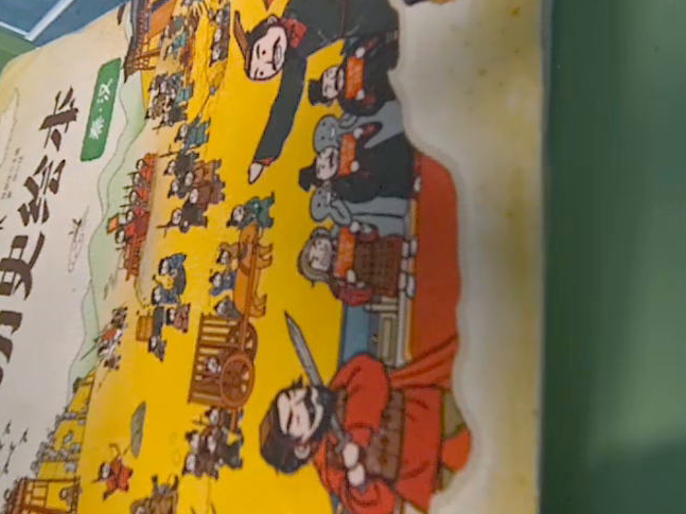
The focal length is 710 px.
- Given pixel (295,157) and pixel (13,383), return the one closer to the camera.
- pixel (295,157)
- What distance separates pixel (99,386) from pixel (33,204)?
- 8.4 cm
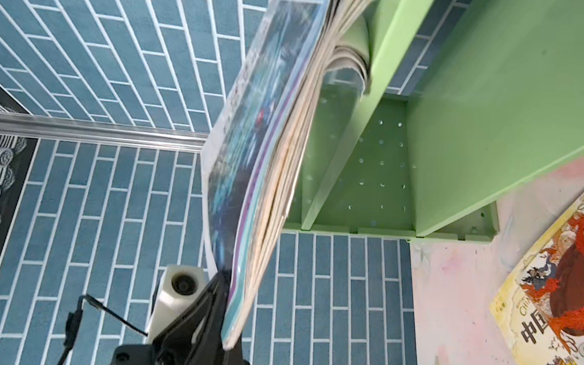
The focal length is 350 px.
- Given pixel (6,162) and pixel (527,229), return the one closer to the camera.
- pixel (527,229)
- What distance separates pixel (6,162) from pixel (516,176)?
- 95.2 cm
